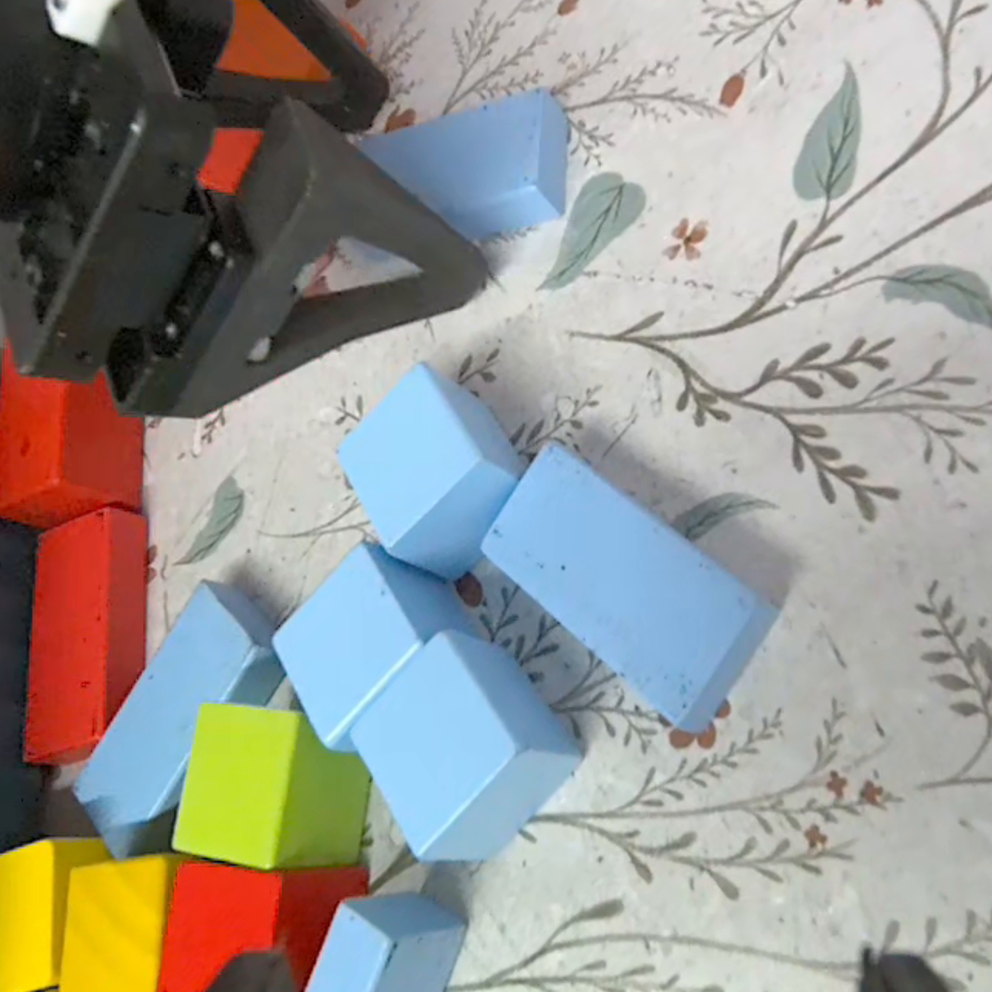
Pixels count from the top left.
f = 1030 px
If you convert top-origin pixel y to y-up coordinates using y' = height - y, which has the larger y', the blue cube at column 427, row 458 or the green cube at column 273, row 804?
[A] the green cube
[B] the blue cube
B
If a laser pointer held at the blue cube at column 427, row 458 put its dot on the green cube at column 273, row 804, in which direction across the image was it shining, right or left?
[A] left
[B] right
A
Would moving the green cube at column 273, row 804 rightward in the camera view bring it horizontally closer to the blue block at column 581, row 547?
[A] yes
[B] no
A
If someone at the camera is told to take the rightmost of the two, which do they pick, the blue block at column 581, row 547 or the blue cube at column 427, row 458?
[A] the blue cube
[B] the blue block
B
